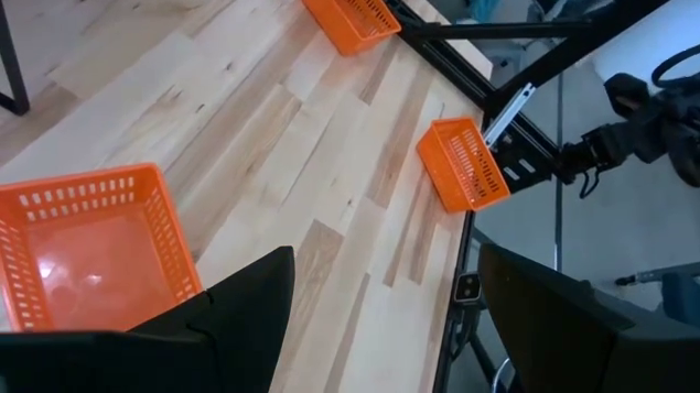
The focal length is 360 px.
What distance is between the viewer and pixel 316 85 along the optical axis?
1.787 feet

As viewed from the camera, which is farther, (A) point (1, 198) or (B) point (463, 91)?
(B) point (463, 91)

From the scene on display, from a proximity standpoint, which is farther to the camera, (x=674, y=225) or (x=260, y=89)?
(x=674, y=225)

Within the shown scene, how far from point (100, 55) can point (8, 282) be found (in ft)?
0.85

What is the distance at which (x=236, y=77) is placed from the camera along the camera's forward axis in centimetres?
47.0

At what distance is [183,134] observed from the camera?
1.325 ft

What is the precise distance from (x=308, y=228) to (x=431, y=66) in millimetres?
482

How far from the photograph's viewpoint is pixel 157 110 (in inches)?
15.69

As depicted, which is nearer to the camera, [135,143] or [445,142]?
[135,143]

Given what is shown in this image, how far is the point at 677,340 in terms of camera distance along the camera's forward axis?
0.155 feet

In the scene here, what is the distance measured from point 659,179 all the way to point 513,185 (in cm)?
464.5

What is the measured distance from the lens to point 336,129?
531 mm

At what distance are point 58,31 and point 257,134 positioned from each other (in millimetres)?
224

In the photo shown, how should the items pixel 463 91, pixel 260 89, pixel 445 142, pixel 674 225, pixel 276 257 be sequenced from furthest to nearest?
pixel 674 225 → pixel 463 91 → pixel 445 142 → pixel 260 89 → pixel 276 257

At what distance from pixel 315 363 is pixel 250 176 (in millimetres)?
226

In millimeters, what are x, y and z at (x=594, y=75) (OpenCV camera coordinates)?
(2981, -1477, 4284)

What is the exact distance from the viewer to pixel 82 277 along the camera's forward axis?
30.8 centimetres

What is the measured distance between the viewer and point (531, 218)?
2586 millimetres

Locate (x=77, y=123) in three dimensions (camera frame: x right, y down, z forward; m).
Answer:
(-0.267, -0.071, 0.351)

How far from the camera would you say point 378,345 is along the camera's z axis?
1.431 feet

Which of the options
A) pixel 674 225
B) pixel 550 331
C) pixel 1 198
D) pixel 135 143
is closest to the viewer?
pixel 550 331

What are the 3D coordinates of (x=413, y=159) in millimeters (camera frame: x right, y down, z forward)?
(107, -63, 600)
